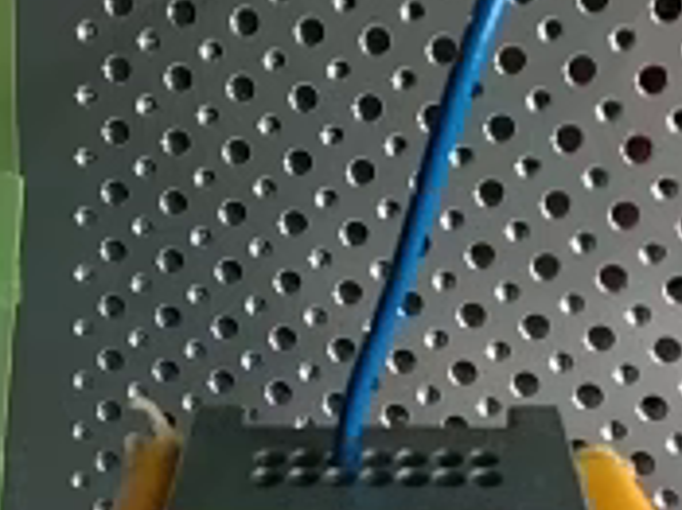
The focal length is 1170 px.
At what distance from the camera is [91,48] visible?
14.52 inches

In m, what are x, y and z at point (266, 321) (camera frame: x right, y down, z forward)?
(-0.024, 0.022, 0.384)

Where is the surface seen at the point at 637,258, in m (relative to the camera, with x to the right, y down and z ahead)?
(0.089, 0.001, 0.350)

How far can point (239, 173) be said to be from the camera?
370 millimetres

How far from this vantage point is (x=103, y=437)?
1.355 feet

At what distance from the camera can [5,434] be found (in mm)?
422

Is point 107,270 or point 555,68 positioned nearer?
point 555,68

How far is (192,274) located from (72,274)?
0.141ft

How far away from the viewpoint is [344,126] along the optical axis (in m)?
0.358

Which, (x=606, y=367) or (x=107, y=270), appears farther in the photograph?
(x=107, y=270)

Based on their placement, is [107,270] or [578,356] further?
[107,270]

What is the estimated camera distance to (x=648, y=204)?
344 mm

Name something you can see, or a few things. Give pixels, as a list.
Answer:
- blue cable (434, 165)
- dark grey connector (379, 488)

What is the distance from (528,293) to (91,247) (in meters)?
0.144

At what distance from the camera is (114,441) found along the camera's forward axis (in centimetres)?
41.2

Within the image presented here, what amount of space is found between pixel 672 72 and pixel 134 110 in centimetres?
16.3

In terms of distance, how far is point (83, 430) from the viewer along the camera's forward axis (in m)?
0.416
